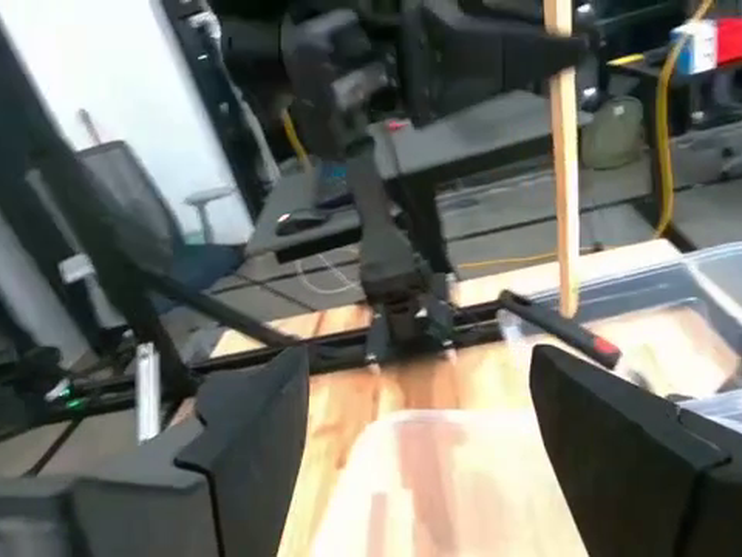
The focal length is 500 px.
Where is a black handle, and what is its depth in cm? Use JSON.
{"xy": [544, 317], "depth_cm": 46.3}
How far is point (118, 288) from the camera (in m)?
0.69
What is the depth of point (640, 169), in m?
3.53
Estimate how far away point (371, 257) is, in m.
0.63
